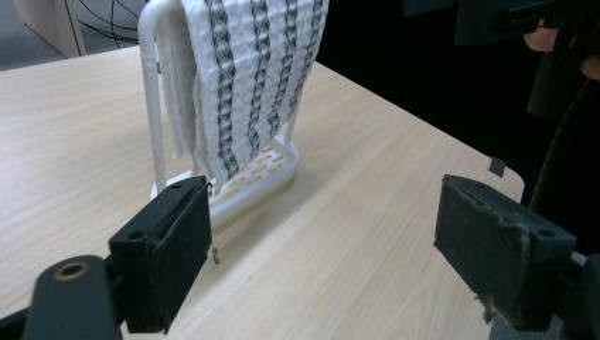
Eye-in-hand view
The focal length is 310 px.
the cloth at <244, 67> depth estimate:
19.4 cm
spatial distance the cloth at <244, 67> to pixel <20, 259>:
22.2 cm
pixel <358, 208> camera range:
34.4 cm
pixel <208, 98> or pixel <20, 259> farther away:
Pixel <20, 259>
depth of pixel <125, 174>:
30.6 cm
pixel <252, 139> camera range:
25.2 cm
point-to-point distance pixel <146, 142>–pixel <102, 91>:
11.7 cm
viewer distance to pixel <146, 142>:
34.4 cm
